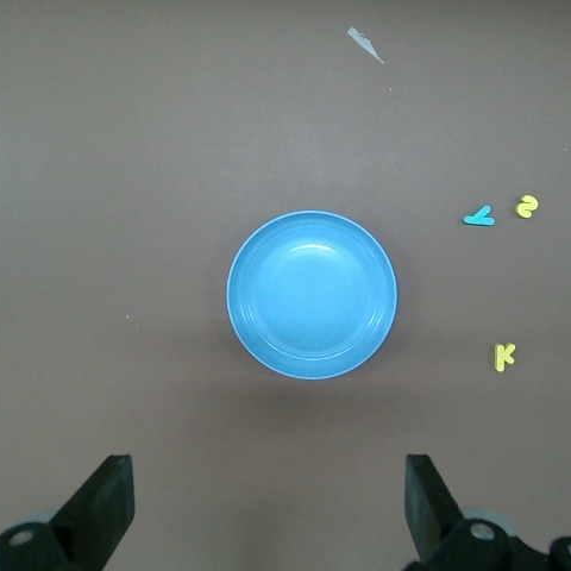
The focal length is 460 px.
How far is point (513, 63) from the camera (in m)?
0.518
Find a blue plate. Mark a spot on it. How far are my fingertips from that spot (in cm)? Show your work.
Where the fingertips would meet: at (270, 465), depth: about 16.4 cm
Blue plate: at (311, 280), depth: about 55.1 cm
Forward = object depth - fingertip depth = 55.1 - 16.4 = 38.7 cm
Right of the fingertips: about 2.4 cm
Down from the fingertips: about -7.5 cm
Straight-line distance = sqrt(forward^2 + right^2 + down^2) = sqrt(38.7^2 + 2.4^2 + (-7.5)^2) = 39.5 cm
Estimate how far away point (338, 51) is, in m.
0.525
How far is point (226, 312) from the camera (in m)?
0.567
